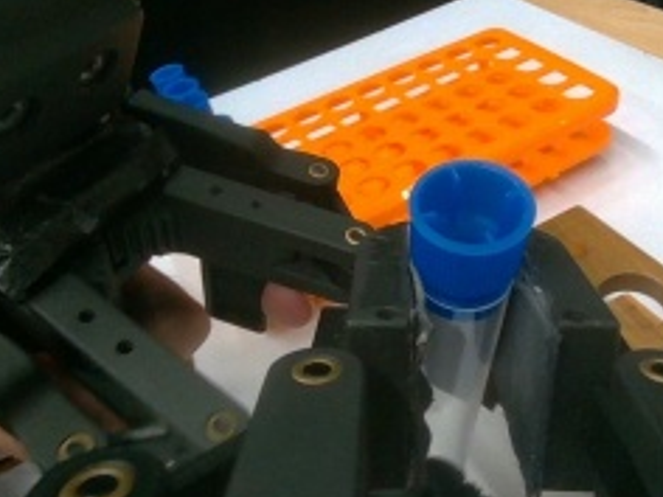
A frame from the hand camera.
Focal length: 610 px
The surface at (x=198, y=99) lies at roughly 10.7 inches from the camera.
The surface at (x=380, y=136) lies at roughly 13.9 inches from the camera.
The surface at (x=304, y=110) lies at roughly 15.1 inches from the camera.
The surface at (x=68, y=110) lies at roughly 5.4 inches from the camera.
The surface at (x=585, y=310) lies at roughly 2.8 inches from the camera.
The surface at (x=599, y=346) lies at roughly 2.7 inches from the camera.
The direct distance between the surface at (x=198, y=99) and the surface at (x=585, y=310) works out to 9.1 inches.
